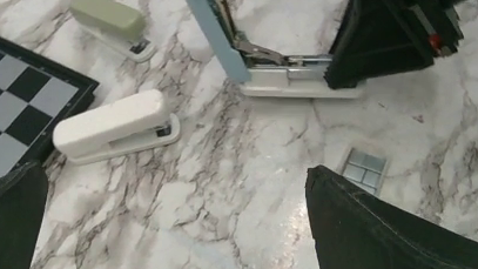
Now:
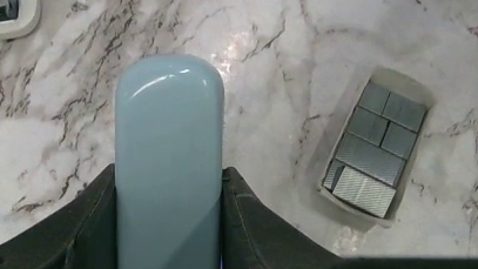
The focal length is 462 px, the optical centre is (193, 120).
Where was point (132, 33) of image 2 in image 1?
[227, 136]
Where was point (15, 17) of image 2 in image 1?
[169, 133]
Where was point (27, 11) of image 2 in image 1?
[175, 130]
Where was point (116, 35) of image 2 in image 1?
[219, 138]
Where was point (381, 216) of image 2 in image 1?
hidden
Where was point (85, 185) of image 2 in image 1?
[208, 212]
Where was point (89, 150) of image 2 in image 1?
[209, 195]
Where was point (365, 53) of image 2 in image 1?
[353, 136]
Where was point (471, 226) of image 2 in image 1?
hidden
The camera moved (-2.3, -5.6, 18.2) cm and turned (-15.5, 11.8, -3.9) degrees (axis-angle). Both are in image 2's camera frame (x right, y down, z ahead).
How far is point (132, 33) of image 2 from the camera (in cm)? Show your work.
Match in image 1: (227, 136)
Lens distortion: small
Corrected for the turn = (227, 136) rotated by (15.5, -11.8, 3.9) degrees = (134, 7)
Disparity in y = 7 - 33 = -26 px
Pixels from centre = 7 - 120 = -113 px
Depth = (focal length * move down - pixels from centre * move ahead) / disparity = (462 * (-5.6) - (-113) * 18.2) / (-26) = (-2587.2 - (-2056.6)) / (-26) = -530.6 / (-26) = 20.4 cm
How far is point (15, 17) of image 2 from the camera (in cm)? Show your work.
Match in image 1: (169, 133)
Lens distortion: small
Corrected for the turn = (169, 133) rotated by (15.5, -11.8, 3.9) degrees = (72, -2)
Disparity in x = 72 - 15 = 57 px
Pixels from centre = 72 - 193 = -121 px
Depth = (focal length * move right - pixels from centre * move ahead) / disparity = (462 * (-2.3) - (-121) * 18.2) / 57 = (-1062.6 - (-2202.2)) / 57 = 1139.6 / 57 = 20.0 cm
